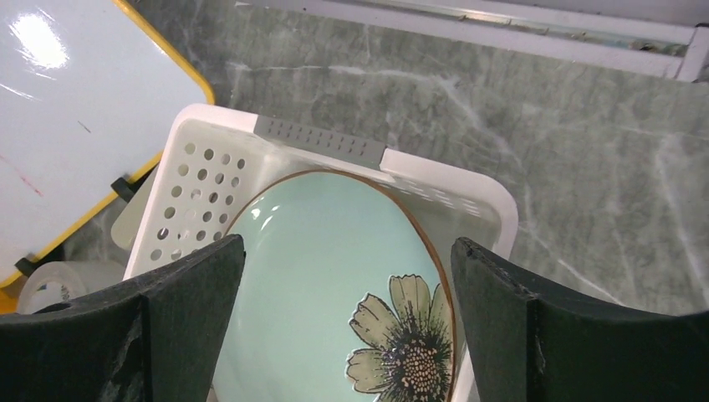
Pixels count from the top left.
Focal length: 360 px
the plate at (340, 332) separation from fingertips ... 109 millimeters.
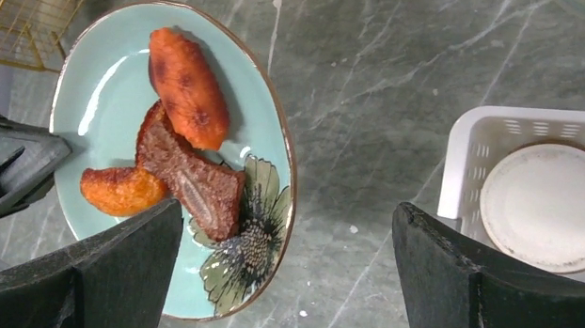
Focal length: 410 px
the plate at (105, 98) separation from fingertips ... 190 millimeters.
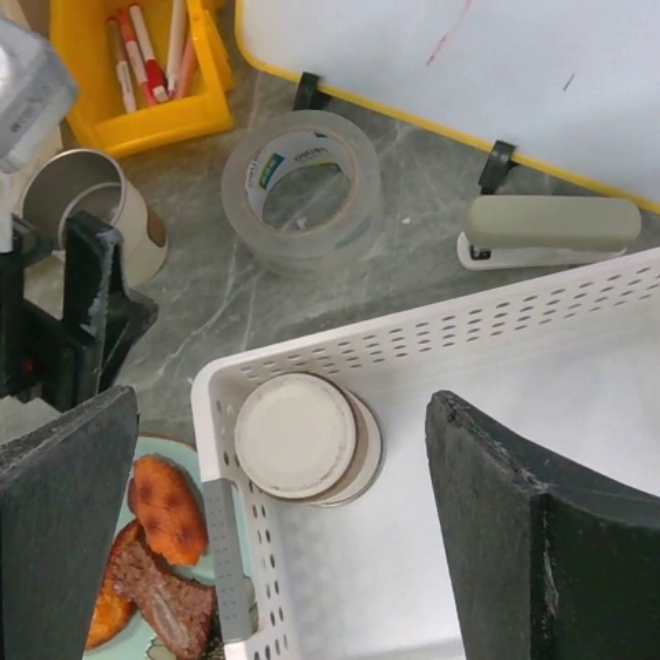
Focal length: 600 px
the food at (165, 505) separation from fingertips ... 257 millimeters.
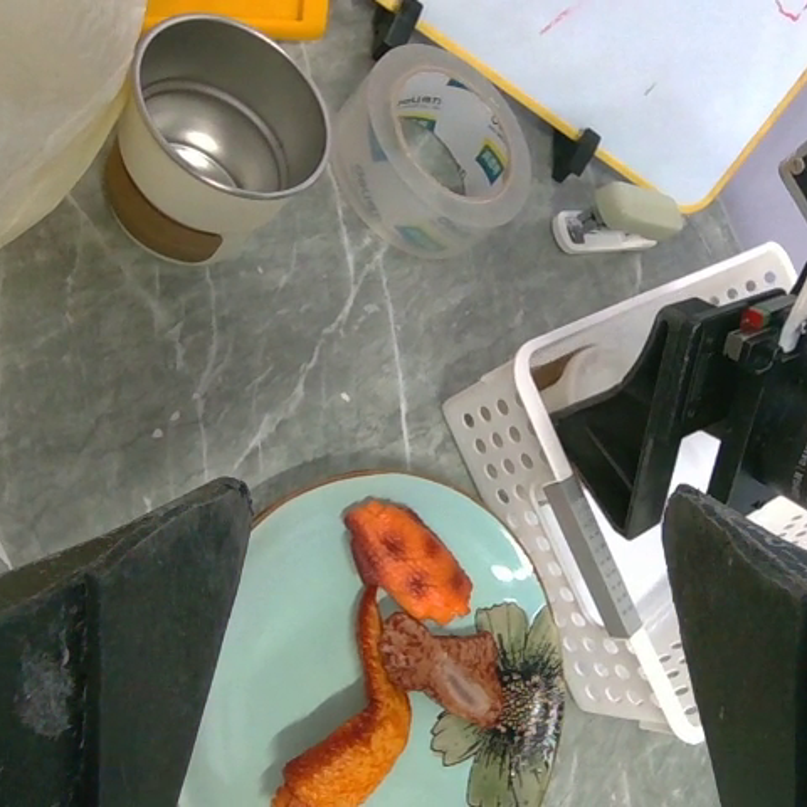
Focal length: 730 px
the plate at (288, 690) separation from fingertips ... 214 millimeters.
